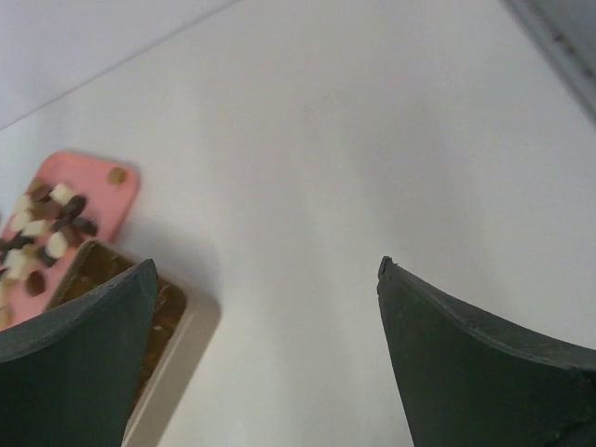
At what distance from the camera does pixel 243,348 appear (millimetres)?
404 millimetres
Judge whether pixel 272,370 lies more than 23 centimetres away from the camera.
yep
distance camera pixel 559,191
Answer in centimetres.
36.6 centimetres
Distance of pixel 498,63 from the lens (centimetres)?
43.2 centimetres
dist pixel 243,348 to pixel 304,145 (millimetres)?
237 millimetres
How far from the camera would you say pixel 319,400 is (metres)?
0.363 metres
